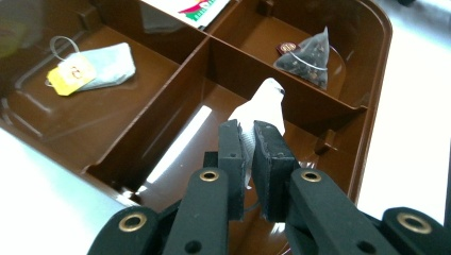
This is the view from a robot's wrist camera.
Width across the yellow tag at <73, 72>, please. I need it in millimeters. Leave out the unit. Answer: 32
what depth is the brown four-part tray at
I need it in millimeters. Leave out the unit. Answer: 178
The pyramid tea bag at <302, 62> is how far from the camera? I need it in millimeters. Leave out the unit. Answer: 215
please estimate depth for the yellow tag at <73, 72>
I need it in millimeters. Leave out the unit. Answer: 186
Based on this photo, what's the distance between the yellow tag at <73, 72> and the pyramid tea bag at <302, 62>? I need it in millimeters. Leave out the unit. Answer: 198
